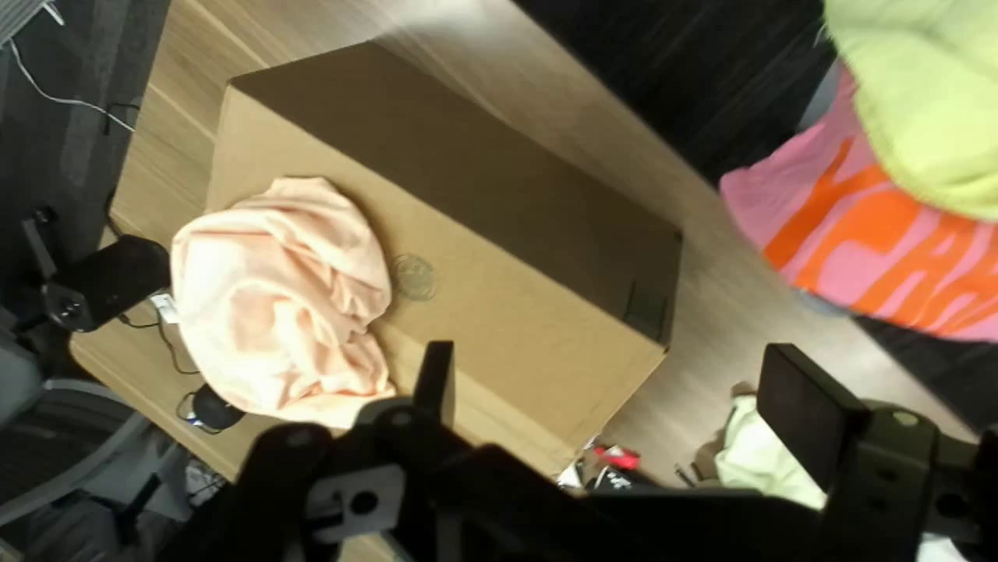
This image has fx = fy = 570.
> In the real world, how wide is the round stamp in cm? Return JSON.
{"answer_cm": 4.3}
> Which is closest to the camera between the peach cloth at pixel x=272, y=304 and the pink cloth at pixel x=877, y=239? Return JSON.
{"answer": "pink cloth"}
> What's the length of the vector from the pink cloth at pixel x=877, y=239 to the peach cloth at pixel x=272, y=304 in cm? Return JSON.
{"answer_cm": 48.1}
